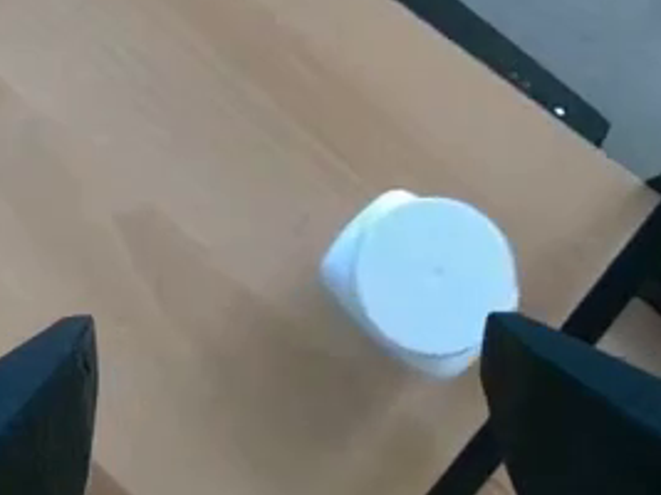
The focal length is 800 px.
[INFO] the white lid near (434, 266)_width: 3.9 centimeters
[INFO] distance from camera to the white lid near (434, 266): 19.5 centimeters
